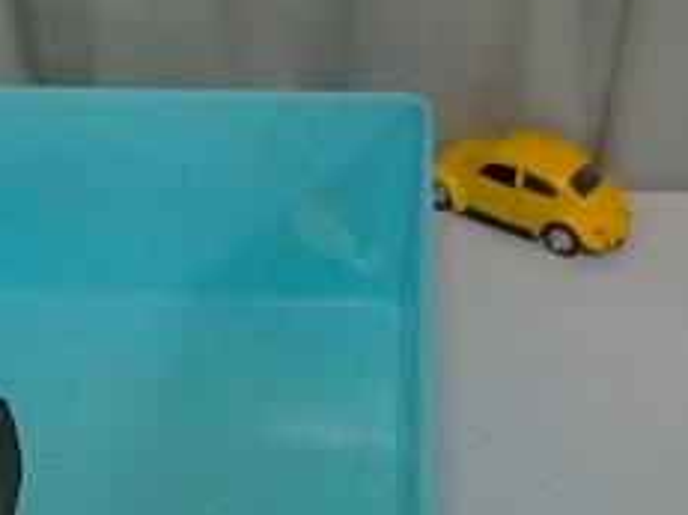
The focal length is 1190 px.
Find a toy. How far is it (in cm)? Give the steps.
Location: (528, 183)
Endpoints: (519, 230), (554, 138)
Apparent size = √((554 - 519)² + (230 - 138)²) = 98 px
Physical size ≈ 4.8 cm
Depth = focal length × physical size / apparent size = 1190 × 4.8 / 98 = 58.3 cm
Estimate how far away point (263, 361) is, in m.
0.49
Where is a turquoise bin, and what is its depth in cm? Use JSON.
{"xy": [183, 275], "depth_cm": 52.4}
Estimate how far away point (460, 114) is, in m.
0.59
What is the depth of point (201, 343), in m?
0.50
